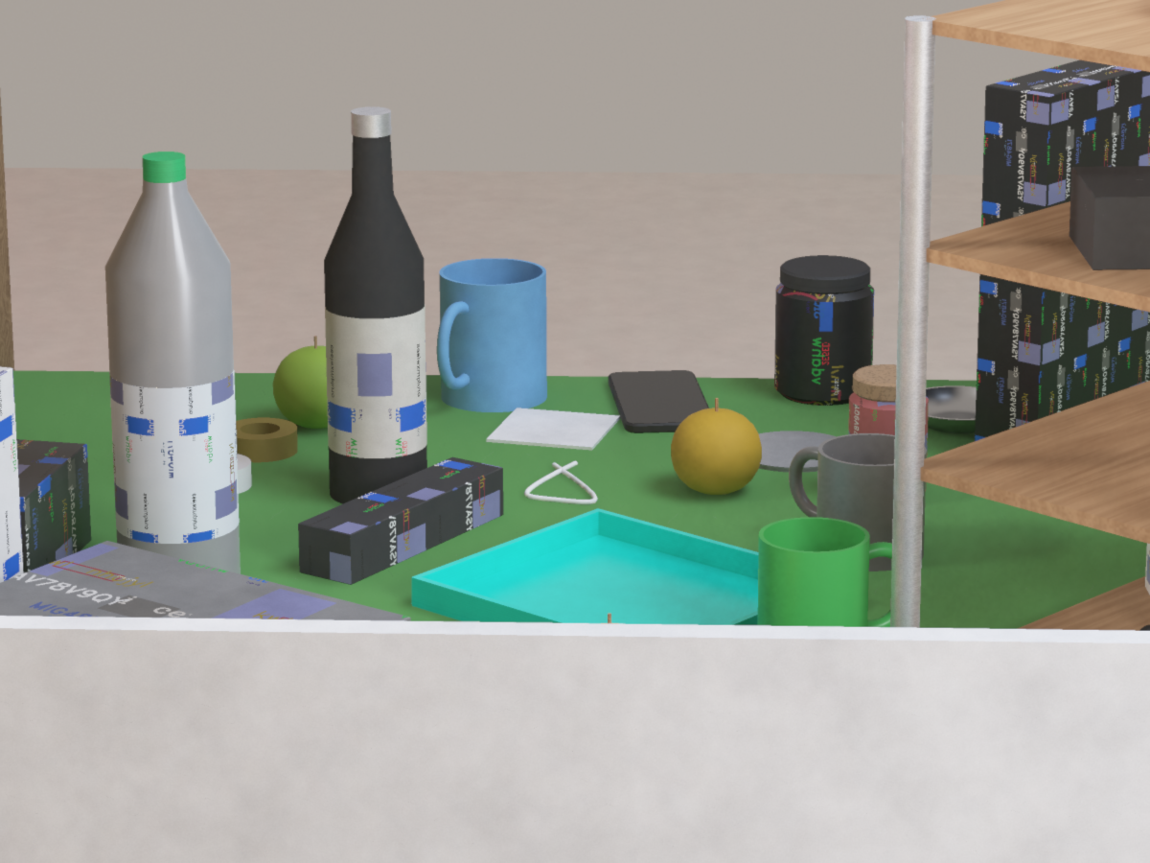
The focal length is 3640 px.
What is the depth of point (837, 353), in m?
3.015
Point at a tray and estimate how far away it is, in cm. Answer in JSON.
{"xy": [598, 577], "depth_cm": 261.9}
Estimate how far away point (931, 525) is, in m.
2.736
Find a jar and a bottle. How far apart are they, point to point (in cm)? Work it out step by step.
Jar: pixel (822, 328), depth ≈ 300.8 cm
Bottle: pixel (172, 377), depth ≈ 254.4 cm
Offset across the image ≈ 48.8 cm
Depth offset = 300.8 - 254.4 = 46.4 cm
Total distance = √(offset across the image² + depth offset²) = √(48.8² + 46.4²) = 67.3 cm
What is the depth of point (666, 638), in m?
2.034
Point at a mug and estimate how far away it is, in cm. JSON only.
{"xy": [493, 335], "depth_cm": 299.8}
